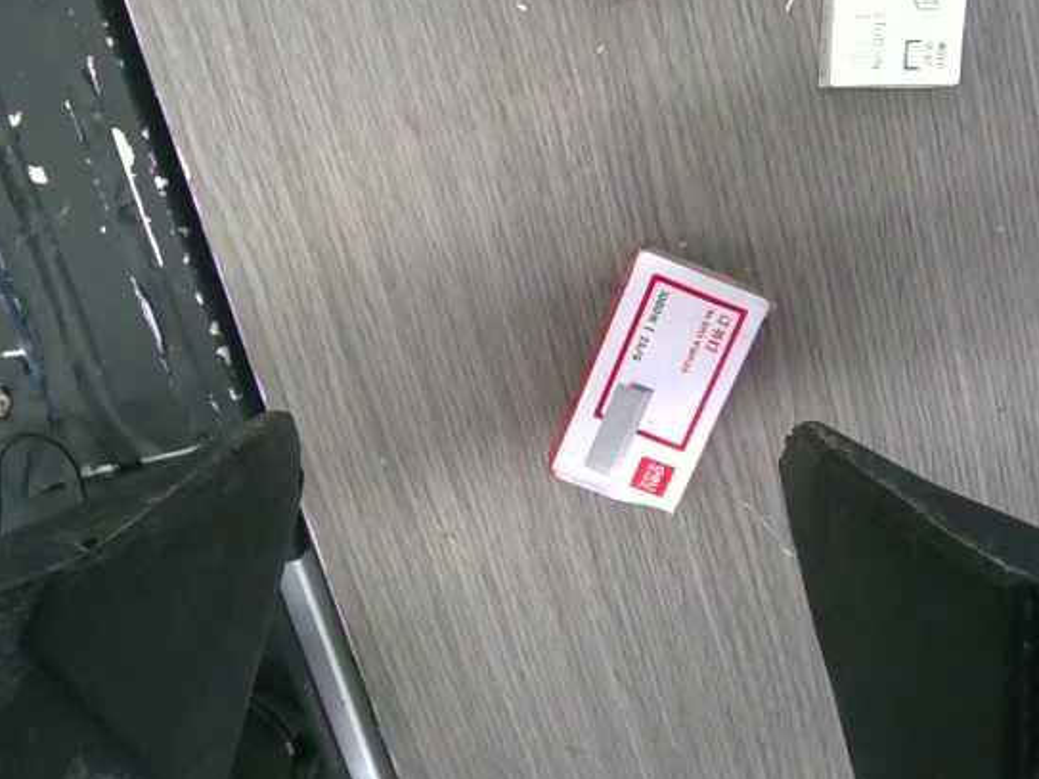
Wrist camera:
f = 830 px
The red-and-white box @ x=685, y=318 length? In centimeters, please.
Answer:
6.7
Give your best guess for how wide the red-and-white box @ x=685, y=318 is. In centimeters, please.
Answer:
3.6
